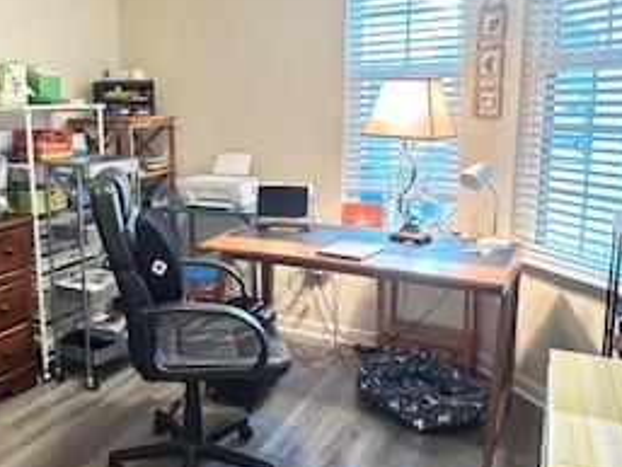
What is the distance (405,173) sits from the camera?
3431 millimetres

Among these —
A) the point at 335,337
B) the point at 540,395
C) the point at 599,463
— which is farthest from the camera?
the point at 335,337

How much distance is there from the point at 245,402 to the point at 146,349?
37.5 inches

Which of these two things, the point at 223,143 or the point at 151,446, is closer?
the point at 151,446

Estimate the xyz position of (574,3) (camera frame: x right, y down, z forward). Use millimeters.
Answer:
(997, -917, 2857)

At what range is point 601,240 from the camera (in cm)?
288

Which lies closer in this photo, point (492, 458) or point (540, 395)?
point (492, 458)

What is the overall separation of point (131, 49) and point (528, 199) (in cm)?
234

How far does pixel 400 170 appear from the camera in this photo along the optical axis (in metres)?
3.44

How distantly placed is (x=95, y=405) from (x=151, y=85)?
6.11ft

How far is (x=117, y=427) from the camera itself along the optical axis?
8.79 ft

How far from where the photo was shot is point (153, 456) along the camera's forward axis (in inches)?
91.9

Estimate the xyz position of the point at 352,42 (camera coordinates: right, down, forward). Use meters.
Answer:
(0.18, -0.97, 3.42)

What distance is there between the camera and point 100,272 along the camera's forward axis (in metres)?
3.25

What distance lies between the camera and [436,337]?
11.4 ft

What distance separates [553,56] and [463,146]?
1.77 ft

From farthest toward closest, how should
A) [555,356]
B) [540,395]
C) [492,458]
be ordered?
1. [540,395]
2. [492,458]
3. [555,356]

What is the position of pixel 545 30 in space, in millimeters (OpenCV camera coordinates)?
(926, -849, 2968)

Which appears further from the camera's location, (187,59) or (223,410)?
(187,59)

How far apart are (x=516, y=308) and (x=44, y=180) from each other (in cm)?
218

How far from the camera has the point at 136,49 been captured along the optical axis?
3833mm

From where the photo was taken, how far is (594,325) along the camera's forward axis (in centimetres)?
289

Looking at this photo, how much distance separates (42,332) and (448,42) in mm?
2361
